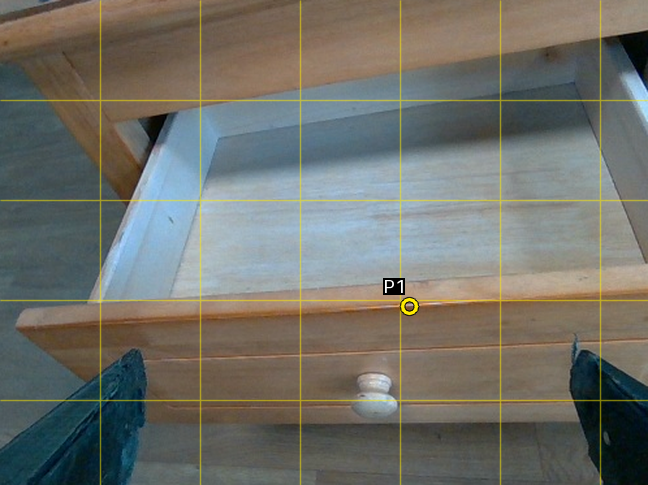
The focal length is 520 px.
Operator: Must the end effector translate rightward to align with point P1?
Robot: Yes.
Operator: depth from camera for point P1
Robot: Close to 23.0 cm.
